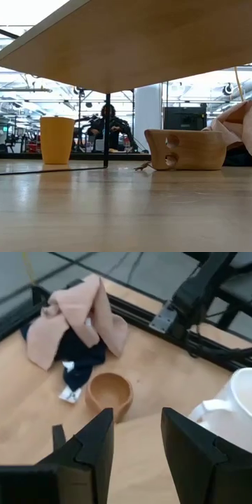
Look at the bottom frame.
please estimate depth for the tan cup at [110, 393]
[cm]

Roughly 47.9 centimeters

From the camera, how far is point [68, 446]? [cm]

Roughly 6.7 centimeters

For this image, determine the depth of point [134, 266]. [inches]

Roughly 105.1 inches

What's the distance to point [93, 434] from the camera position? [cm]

Roughly 7.6 centimeters

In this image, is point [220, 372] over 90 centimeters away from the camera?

No

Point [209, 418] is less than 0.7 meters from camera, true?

Yes

